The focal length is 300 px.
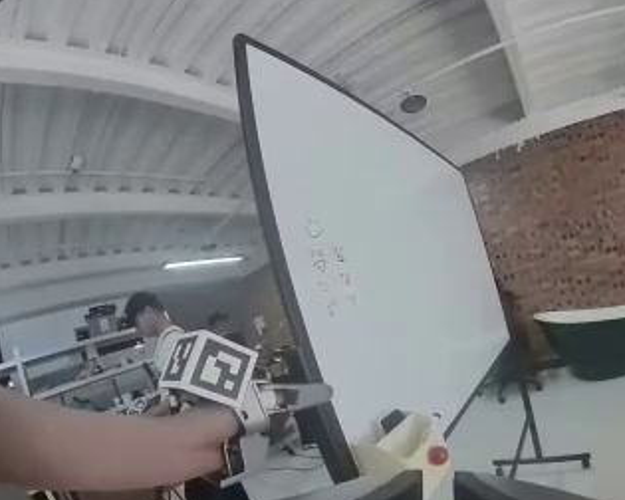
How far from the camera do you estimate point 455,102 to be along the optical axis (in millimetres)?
2635

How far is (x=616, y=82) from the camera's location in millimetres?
1857

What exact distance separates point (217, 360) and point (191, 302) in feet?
17.171

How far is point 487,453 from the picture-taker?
1378mm

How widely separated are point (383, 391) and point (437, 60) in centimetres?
249.1

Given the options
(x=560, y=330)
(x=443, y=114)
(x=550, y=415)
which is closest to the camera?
(x=550, y=415)

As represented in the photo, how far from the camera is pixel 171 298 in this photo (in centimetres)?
511.6

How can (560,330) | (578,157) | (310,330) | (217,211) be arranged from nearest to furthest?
1. (310,330)
2. (560,330)
3. (578,157)
4. (217,211)

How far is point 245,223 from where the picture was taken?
4621 mm

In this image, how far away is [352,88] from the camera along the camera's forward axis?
93.35 inches

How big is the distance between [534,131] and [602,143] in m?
0.676

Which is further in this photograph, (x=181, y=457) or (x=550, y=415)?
(x=550, y=415)

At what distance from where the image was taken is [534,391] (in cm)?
187.8

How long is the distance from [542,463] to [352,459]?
1.542 m

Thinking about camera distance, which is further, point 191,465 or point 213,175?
point 213,175

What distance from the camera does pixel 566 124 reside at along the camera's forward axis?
2.219 metres

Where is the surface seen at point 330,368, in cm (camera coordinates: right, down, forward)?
(1.9, 17.0, 42.9)

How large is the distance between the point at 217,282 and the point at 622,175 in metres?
5.742

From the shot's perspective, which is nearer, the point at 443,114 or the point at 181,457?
the point at 181,457

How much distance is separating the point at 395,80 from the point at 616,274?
2.613 meters

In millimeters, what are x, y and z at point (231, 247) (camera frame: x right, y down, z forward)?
(-1328, -66, 5324)

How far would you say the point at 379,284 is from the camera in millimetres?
568

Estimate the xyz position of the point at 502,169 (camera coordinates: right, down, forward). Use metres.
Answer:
(1.818, -0.919, 2.672)
